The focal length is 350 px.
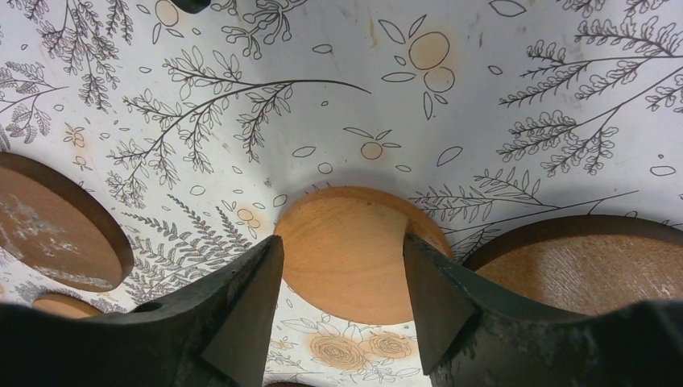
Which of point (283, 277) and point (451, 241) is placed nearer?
point (451, 241)

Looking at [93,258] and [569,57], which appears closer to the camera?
[569,57]

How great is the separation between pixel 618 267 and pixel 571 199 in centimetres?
3.1

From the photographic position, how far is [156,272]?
234 millimetres

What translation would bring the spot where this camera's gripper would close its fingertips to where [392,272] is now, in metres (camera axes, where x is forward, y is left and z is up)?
(0.018, -0.024, -0.018)

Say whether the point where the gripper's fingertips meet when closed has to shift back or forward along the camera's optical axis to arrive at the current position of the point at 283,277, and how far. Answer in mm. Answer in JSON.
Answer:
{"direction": "forward", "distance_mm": 40}

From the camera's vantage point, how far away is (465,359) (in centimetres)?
7.5

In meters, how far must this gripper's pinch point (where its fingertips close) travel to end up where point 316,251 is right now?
0.03

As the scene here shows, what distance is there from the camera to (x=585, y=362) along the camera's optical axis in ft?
0.14

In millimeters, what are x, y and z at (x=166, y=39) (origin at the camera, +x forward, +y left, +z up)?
(130, 67, 59)

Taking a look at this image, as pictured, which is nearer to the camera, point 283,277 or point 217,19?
point 217,19

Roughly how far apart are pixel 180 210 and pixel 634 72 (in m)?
0.20

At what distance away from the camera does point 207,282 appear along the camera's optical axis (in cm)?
9.3

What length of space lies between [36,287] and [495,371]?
1.252 feet

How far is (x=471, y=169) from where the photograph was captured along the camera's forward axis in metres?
0.13

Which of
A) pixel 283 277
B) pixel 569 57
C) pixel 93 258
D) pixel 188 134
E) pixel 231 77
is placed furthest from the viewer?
pixel 93 258

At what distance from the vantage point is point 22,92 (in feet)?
0.54

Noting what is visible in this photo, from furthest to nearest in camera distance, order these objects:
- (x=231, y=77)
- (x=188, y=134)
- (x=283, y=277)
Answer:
(x=283, y=277) → (x=188, y=134) → (x=231, y=77)

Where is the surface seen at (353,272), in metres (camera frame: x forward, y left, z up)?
(0.174, -0.004, -0.038)

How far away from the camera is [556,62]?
0.10 metres

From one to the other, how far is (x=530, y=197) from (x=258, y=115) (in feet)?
0.36

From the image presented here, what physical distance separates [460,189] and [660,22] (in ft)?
0.24

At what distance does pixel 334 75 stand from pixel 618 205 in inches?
4.47

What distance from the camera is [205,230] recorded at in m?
0.19

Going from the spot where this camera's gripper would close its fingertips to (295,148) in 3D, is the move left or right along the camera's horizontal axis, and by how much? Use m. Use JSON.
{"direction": "left", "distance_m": 0.020}

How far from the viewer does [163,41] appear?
0.13 metres

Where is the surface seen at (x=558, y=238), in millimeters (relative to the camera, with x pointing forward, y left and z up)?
(129, -79, -15)
